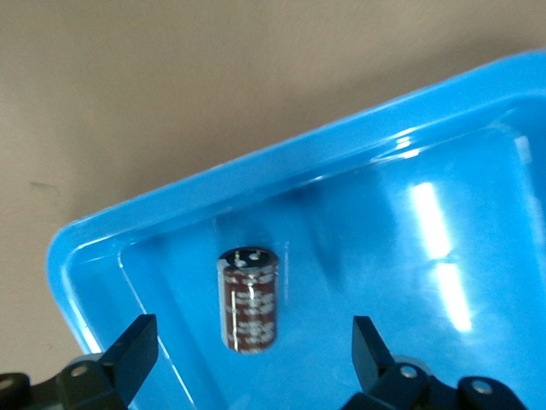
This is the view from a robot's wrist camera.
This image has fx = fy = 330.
the fingertips are the origin. camera axes are x right, y down, z forward. where is the brown electrolytic capacitor, in cm? (-0.2, -1.9, -0.6)
